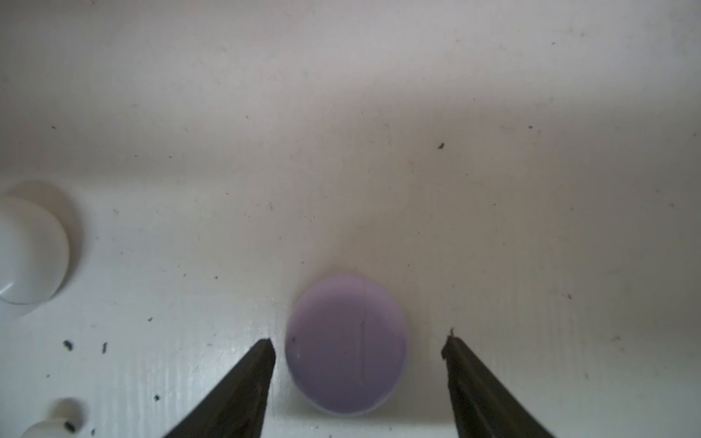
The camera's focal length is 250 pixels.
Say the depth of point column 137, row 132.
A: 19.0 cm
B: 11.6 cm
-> B
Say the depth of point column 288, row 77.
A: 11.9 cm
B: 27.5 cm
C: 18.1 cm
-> A
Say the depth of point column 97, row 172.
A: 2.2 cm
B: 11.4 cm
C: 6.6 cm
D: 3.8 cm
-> B
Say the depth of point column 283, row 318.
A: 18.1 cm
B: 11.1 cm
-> B
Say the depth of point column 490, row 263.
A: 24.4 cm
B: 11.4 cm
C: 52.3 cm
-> B
